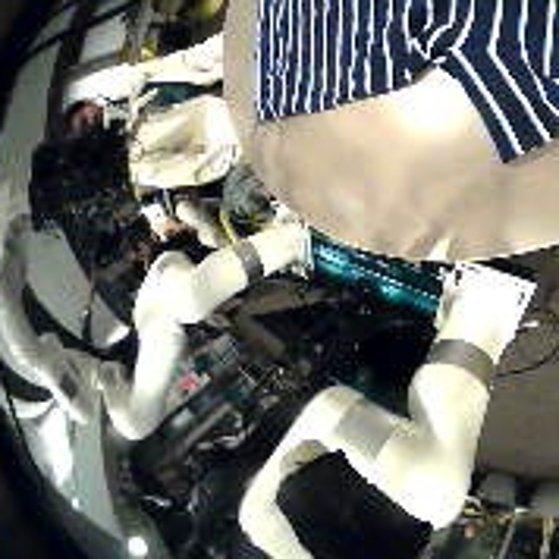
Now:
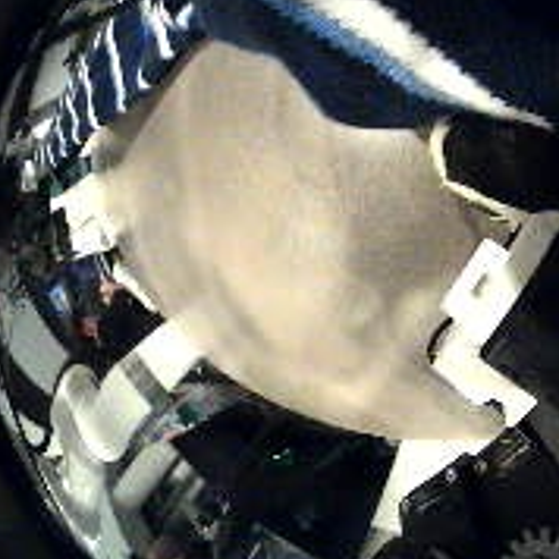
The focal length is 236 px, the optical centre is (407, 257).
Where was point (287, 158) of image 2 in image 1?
[466, 121]
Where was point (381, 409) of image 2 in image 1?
[468, 229]
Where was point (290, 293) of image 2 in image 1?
[449, 165]
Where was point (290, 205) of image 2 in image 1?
[463, 134]
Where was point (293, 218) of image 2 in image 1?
[463, 138]
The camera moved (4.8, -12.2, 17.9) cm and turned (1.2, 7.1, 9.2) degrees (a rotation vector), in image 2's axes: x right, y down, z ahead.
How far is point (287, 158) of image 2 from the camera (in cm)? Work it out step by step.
In image 1: (466, 121)
Lens distortion: too large to triangulate
Depth ≈ 6.4 cm
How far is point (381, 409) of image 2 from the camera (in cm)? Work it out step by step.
In image 1: (468, 229)
Lens distortion: too large to triangulate
Depth ≈ 11.6 cm
